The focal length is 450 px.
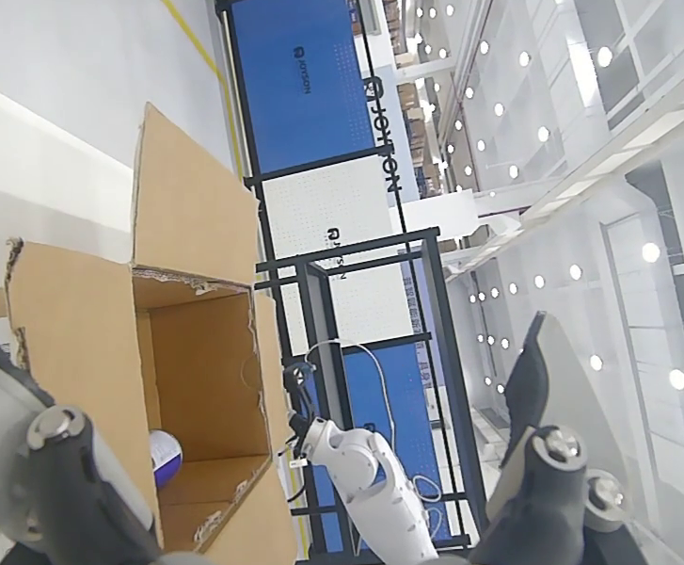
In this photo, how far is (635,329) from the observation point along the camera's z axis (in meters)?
4.819

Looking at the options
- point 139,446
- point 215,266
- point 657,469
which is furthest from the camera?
point 657,469

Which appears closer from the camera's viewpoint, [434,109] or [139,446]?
[139,446]

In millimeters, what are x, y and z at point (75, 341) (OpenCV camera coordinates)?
(-140, 31, 227)

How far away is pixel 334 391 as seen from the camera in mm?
1302

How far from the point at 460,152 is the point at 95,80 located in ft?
16.465

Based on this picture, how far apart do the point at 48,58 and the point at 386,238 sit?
131.9 cm

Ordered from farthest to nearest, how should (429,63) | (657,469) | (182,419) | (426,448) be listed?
(429,63)
(657,469)
(426,448)
(182,419)

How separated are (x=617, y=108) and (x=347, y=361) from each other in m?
3.584

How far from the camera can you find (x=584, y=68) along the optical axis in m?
4.563

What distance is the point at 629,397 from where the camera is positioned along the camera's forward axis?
4921mm

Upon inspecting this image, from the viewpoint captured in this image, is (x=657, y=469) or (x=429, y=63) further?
(x=429, y=63)

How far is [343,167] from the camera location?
11.295 ft

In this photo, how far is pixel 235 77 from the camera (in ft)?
11.752

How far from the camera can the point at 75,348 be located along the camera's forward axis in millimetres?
225

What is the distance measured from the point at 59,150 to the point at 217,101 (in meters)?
2.979

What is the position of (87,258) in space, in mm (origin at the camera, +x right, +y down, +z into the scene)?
(-148, -14, 253)

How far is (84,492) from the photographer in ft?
0.237

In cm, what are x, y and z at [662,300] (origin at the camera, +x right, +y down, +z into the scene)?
(317.4, 18.1, 452.9)

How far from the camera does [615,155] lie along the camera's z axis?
14.262ft

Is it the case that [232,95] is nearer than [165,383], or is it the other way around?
[165,383]

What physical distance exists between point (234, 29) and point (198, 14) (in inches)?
21.31

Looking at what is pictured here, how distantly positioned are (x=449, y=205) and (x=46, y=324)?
4.659 m
